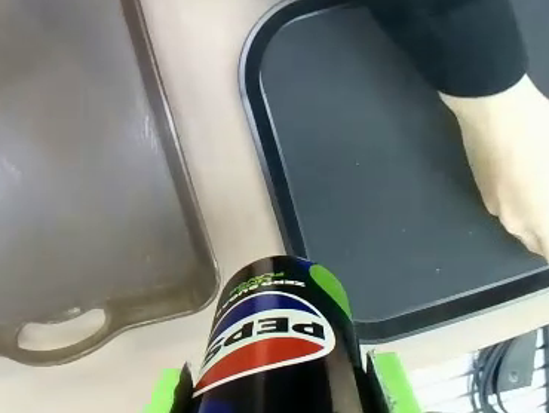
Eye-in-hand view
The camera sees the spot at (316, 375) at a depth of 0.119 m.
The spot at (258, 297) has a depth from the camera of 0.155 m.
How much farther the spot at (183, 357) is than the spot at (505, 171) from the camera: 0.106 m.
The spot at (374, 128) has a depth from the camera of 0.382 m.
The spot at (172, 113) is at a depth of 0.378 m.
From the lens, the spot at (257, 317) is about 0.145 m away.
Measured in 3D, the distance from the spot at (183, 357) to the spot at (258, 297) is 0.297 m.
